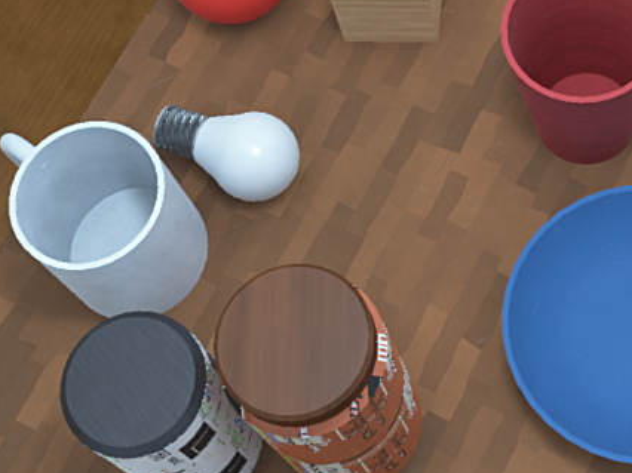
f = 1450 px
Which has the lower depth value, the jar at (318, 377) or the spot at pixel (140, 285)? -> The jar at (318, 377).
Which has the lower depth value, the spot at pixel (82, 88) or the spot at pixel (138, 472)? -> The spot at pixel (138, 472).
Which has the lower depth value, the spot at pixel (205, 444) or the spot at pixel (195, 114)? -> The spot at pixel (205, 444).
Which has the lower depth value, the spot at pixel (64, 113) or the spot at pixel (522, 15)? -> The spot at pixel (522, 15).
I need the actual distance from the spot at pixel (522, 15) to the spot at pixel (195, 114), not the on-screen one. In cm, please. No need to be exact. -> 19 cm.
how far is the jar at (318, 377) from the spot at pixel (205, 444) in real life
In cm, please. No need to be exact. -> 9 cm.
